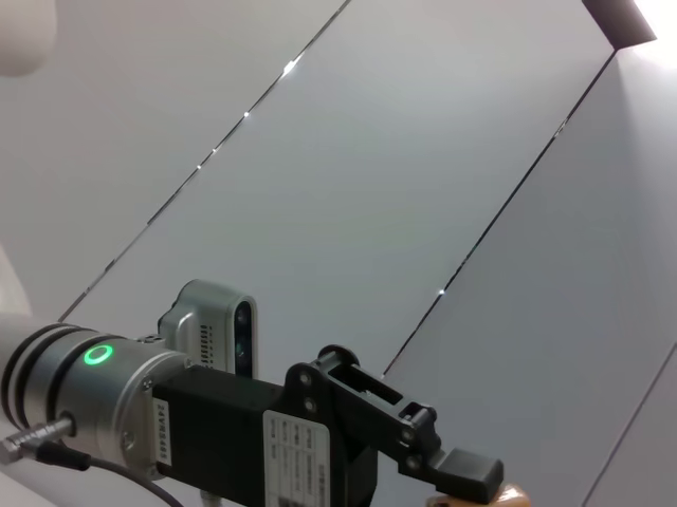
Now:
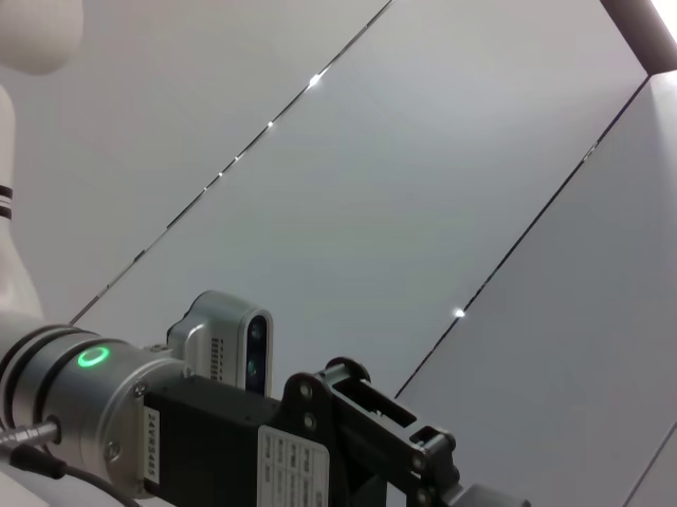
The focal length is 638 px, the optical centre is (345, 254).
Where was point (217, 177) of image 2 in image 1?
[196, 170]
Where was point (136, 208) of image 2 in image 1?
[118, 204]
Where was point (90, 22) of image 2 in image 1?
[62, 20]
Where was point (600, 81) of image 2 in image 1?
[568, 58]
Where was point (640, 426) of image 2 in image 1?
[616, 391]
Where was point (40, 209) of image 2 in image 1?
[22, 209]
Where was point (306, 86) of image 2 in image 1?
[280, 74]
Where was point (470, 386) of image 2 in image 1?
[453, 361]
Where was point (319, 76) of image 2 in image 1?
[294, 63]
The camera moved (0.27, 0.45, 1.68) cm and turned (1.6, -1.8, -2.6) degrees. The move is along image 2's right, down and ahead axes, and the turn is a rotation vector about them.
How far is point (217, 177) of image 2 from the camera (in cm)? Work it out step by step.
In image 1: (196, 170)
Lens distortion: small
Corrected for the turn = (196, 170) rotated by (-1.6, 1.8, 2.6) degrees = (221, 182)
Parallax in y = 182 - 177 = 5 px, too small to triangulate
Estimated depth: about 78.5 cm
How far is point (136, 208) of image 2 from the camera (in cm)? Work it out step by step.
In image 1: (118, 204)
Lens distortion: small
Corrected for the turn = (118, 204) rotated by (-1.6, 1.8, 2.6) degrees = (143, 213)
Parallax in x = 143 - 136 = 7 px, too small to triangulate
Estimated depth: about 74.6 cm
